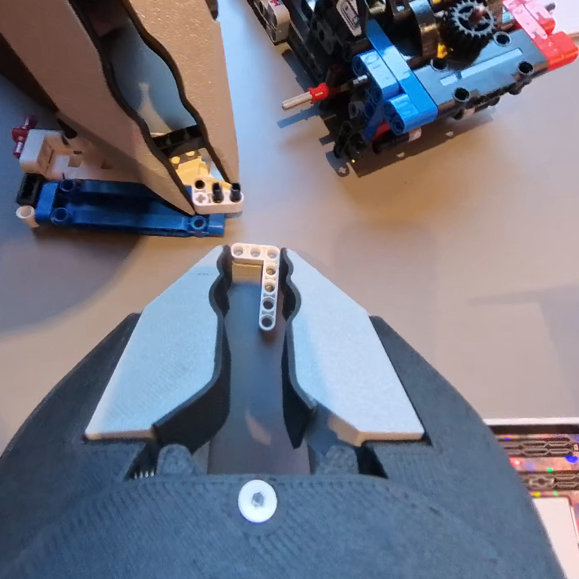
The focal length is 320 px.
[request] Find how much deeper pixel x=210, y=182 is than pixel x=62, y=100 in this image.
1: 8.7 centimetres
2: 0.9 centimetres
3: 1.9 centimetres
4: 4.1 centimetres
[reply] 4
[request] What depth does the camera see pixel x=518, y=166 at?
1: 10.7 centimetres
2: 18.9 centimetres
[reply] 2
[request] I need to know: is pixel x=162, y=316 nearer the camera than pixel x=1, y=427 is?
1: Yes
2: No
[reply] 1
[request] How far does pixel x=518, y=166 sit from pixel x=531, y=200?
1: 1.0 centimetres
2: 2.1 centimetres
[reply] 2
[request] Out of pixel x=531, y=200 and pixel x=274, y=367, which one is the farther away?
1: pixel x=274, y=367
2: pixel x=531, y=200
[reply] 2
